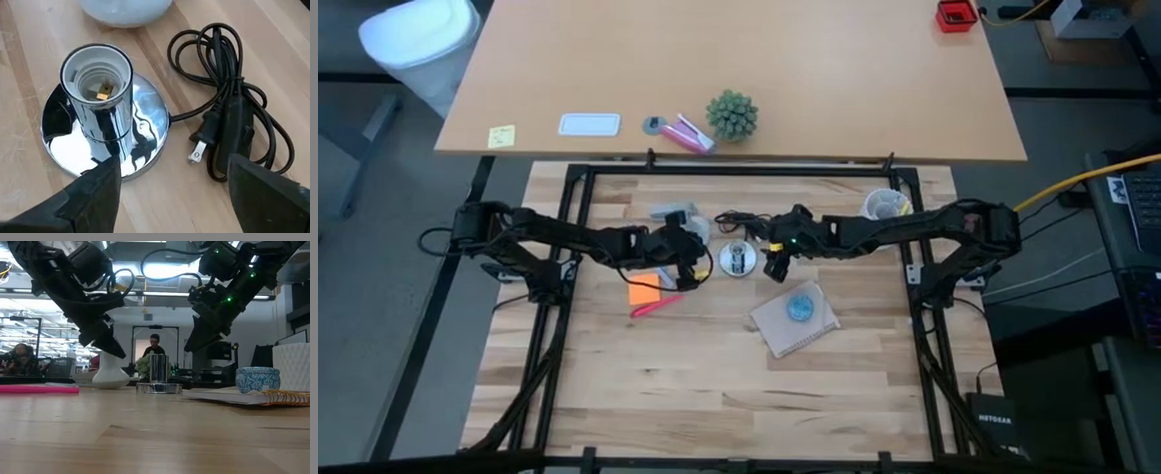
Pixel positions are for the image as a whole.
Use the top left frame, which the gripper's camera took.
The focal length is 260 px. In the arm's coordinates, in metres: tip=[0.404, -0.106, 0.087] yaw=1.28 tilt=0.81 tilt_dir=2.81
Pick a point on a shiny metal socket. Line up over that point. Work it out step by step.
Shiny metal socket: pixel (97, 105)
Where the gripper would land: (158, 203)
Gap right in the image ≈ -0.038 m
Gap up in the image ≈ 0.037 m
Image right, in the arm's axes = (cos(yaw), sin(yaw)) = (cos(1.28), sin(1.28)) = (0.287, 0.958)
Image up, in the arm's axes = (-sin(yaw), cos(yaw)) = (-0.958, 0.287)
Move = gap right × image right + gap up × image up = -0.038 × (0.287, 0.958) + 0.037 × (-0.958, 0.287) = (-0.046, -0.026) m
New position = tip + move = (0.404, -0.106) + (-0.046, -0.026) = (0.358, -0.132) m
Length of the move = √((-0.046)² + (-0.026)²) = 0.053 m
Lined up to begin with (within 0.02 m)? 0.053 ≥ 0.02, so no
